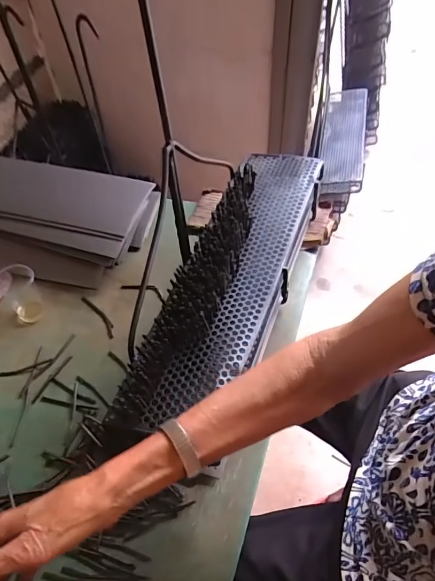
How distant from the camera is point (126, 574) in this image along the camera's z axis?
1.165 ft

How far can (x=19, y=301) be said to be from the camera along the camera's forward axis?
68.1 centimetres

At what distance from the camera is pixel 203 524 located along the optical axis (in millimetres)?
399

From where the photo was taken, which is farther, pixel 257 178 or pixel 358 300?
pixel 358 300

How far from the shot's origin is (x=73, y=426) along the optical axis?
0.510 m

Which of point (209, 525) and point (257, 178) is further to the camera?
point (257, 178)

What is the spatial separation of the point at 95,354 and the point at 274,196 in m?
0.397

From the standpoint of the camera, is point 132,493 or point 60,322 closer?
point 132,493

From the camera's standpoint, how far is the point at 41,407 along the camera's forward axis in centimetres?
53.3

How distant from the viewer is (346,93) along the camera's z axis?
1753 mm

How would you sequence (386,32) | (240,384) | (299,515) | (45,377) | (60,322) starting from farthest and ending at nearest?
(386,32) > (60,322) > (45,377) > (299,515) > (240,384)

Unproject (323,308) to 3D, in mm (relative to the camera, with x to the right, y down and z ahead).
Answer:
(399, 106, 1494)

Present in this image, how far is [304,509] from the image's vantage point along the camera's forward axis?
0.499 meters

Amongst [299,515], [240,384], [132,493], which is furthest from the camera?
[299,515]

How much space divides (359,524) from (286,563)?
10.8 centimetres

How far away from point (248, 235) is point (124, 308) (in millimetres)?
237

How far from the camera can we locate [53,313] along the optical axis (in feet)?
2.225

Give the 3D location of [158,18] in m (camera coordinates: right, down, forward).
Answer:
(-0.159, -0.649, 1.277)

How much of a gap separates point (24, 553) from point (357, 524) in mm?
390

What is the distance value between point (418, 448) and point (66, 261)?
0.653m

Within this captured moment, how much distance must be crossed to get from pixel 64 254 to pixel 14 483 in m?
0.423

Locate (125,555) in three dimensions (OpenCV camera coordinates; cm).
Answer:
(-11.0, 31.0, 37.2)

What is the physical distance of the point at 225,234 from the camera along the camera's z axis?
616 mm
